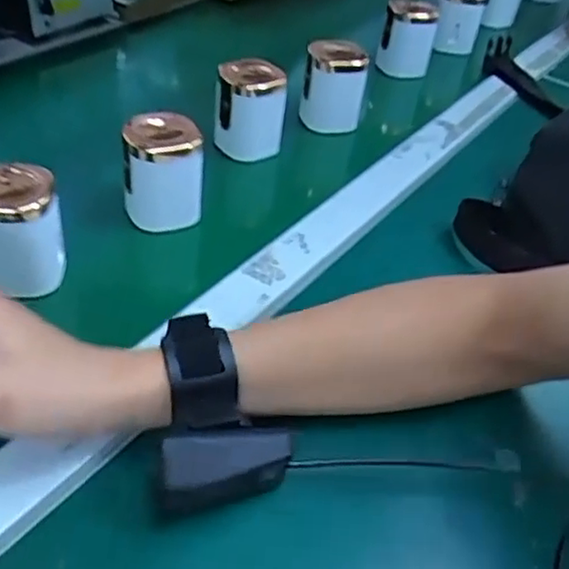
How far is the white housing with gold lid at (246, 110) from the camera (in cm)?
59.6
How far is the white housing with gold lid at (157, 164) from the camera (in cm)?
50.9
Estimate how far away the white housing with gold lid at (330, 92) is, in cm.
65.3
